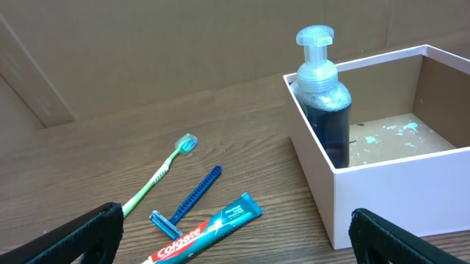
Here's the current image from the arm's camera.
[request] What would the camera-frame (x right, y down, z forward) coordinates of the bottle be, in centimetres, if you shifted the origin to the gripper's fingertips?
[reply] (9.0, -7.3, 15.1)
